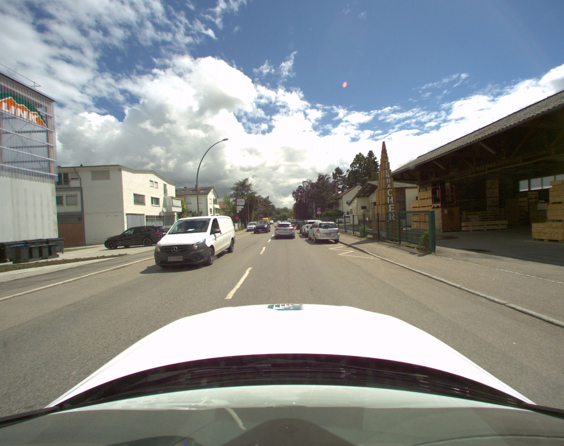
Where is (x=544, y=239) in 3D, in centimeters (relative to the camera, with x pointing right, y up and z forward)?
(1250, -80, 1037)

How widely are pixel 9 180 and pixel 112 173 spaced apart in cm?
1305

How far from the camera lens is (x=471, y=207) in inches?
886

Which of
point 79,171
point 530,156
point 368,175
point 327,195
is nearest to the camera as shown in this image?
point 530,156

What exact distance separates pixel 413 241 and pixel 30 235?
25776 mm

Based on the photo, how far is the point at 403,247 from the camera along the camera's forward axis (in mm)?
10466

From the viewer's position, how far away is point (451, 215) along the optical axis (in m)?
17.4

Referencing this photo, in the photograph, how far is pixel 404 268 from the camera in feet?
22.8

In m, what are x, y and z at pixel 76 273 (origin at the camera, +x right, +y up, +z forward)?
(-7.13, -1.74, 7.59)

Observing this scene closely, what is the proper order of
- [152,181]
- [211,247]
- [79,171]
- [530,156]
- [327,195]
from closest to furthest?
1. [211,247]
2. [530,156]
3. [79,171]
4. [152,181]
5. [327,195]

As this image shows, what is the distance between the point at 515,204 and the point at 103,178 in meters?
45.1

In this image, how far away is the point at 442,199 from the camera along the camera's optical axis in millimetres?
17715

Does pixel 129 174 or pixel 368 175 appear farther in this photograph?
pixel 368 175

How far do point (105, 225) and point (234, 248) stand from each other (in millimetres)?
25432

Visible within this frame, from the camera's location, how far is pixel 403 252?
932 cm

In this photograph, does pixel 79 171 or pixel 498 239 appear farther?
pixel 79 171

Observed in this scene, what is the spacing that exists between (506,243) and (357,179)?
65.5 m

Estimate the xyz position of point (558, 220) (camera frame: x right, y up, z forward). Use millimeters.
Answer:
(13794, 113, 10862)

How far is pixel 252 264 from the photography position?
26.3ft

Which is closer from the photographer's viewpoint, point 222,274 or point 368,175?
point 222,274

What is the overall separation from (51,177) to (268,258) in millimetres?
21101

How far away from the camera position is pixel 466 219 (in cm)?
1980

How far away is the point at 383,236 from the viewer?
44.2ft
